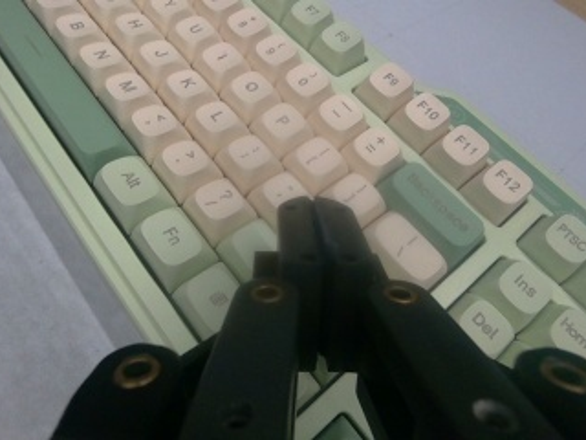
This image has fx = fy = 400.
i need the depth for the point at (336,30)
Give it in cm. -> 16.4 cm
the point at (381,149) or the point at (334,417) nearer to camera -> the point at (334,417)
Which is closer to the camera if you compare the point at (317,175) and the point at (314,358)? -> the point at (314,358)
Find the distance between the point at (141,279) and the camera. Give it in cm. -> 11.5 cm
Range to the point at (478,169)? Give it in cm. -> 14.4 cm
Can you estimate how far the point at (141,279) is from the point at (317,175)? Give it in cm. -> 6.5 cm
Estimate the true distance between the point at (336,30) and the point at (334,417). Give it in cm. -> 14.3 cm
